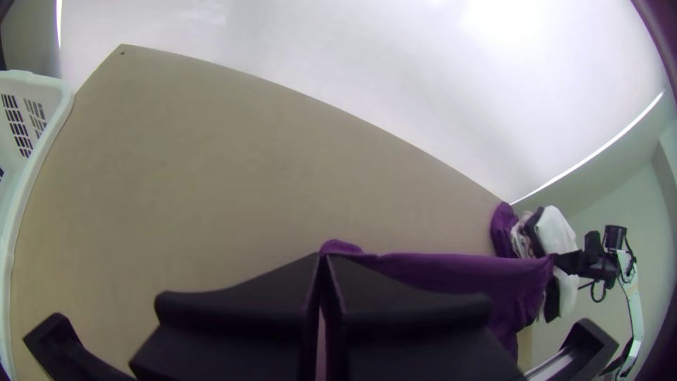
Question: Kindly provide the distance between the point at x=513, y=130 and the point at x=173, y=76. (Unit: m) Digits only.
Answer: 0.853

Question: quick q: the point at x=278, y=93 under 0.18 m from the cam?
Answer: no

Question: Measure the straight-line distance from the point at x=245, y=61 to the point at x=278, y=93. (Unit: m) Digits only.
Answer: 0.170

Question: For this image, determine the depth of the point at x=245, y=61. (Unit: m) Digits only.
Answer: 0.429

